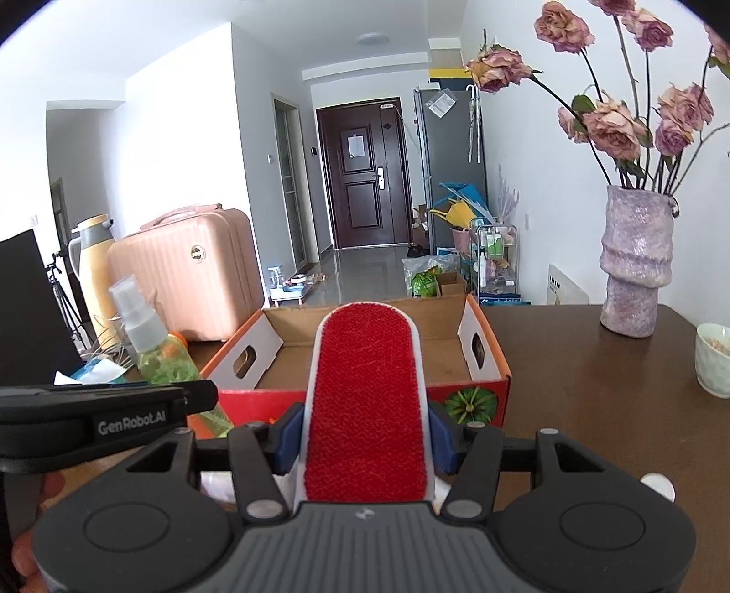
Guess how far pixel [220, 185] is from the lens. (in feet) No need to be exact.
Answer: about 8 ft
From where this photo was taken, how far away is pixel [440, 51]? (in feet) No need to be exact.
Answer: about 9 ft
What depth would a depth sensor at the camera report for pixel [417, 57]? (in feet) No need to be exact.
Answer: about 11 ft
